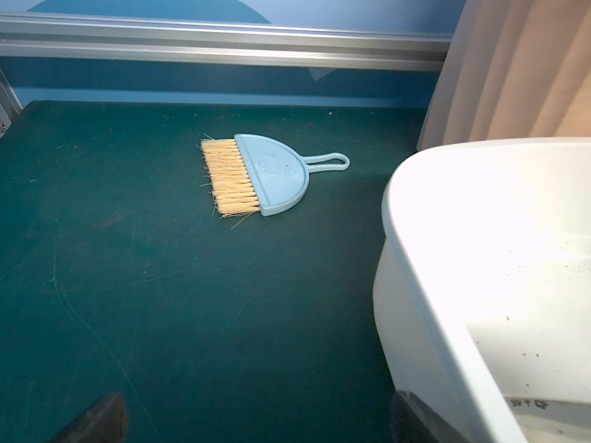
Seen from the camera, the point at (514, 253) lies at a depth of 25 cm.
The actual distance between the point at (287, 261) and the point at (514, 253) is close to 18 cm.
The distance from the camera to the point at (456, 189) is 19 cm.
